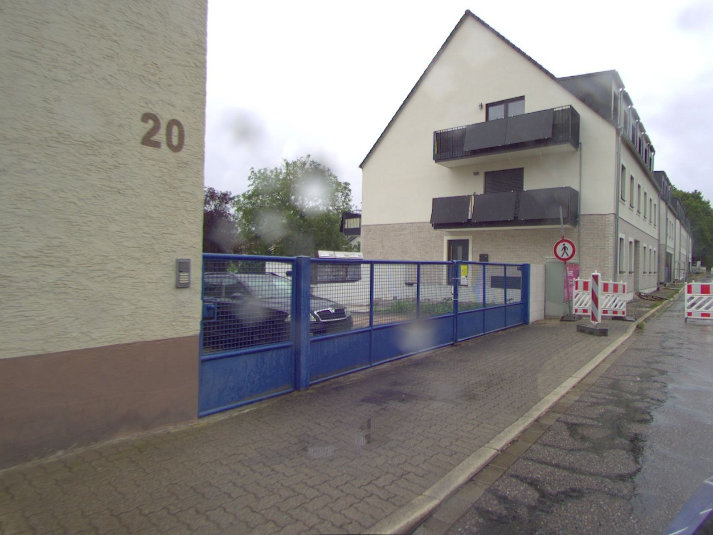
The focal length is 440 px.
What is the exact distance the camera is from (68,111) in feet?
10.6

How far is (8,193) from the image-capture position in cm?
299

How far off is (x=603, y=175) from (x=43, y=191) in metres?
17.8

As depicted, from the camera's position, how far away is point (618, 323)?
10436 millimetres

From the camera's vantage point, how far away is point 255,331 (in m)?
7.77

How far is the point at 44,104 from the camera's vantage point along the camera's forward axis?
3.11m

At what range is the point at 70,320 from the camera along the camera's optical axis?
10.7 ft

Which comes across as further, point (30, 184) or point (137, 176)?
point (137, 176)

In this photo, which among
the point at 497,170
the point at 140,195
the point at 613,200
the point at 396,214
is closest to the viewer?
the point at 140,195

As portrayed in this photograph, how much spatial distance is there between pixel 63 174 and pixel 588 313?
40.5ft

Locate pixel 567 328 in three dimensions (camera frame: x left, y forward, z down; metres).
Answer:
(-4.90, 10.22, 1.36)

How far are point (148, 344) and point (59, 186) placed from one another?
6746 millimetres

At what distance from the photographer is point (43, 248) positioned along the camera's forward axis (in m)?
3.13

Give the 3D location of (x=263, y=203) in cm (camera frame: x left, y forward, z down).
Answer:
(948, 4519, -628)

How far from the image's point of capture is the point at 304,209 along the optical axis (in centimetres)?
4849

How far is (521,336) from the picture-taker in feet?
29.8

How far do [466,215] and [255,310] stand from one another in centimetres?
1490

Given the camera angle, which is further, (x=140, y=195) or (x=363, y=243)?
(x=363, y=243)

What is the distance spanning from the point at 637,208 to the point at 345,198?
3109cm

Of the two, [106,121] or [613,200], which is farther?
[613,200]

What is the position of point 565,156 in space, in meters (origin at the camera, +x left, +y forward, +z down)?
(-8.26, 17.26, -4.20)

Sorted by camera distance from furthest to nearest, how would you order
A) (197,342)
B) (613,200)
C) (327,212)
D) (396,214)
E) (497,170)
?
(327,212), (396,214), (497,170), (613,200), (197,342)

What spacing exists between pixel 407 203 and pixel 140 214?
62.5ft
